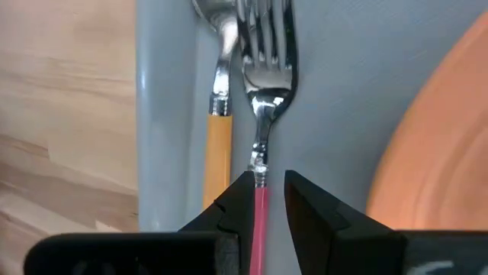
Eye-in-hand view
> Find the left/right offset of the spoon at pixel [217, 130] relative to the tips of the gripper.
It's 2.6 centimeters left.
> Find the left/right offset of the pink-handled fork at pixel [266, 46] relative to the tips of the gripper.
It's 0.3 centimeters left.
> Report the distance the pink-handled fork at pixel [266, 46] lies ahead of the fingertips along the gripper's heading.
1.7 centimeters or so.
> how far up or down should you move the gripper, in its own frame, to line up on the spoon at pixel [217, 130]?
It's 1.6 centimeters up.
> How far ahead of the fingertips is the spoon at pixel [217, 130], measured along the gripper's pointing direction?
Estimated 1.9 centimeters.
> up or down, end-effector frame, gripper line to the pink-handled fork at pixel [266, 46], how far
Roughly 5.5 centimeters up.
